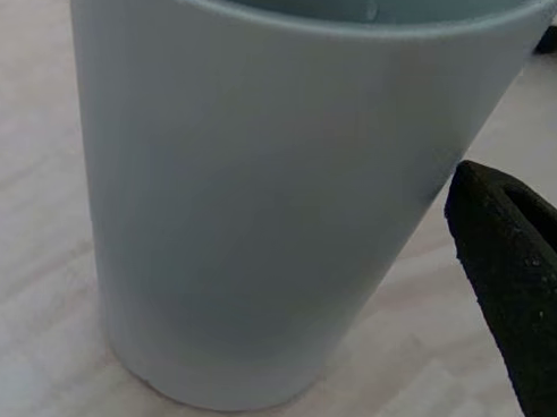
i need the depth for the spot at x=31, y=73 26.1 centimeters
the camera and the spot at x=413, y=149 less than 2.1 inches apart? no
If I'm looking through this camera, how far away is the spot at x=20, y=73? 26.0 centimeters
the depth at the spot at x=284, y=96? 10.0 centimeters
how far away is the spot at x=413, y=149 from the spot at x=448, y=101 0.9 centimeters
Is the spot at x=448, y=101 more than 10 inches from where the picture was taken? no
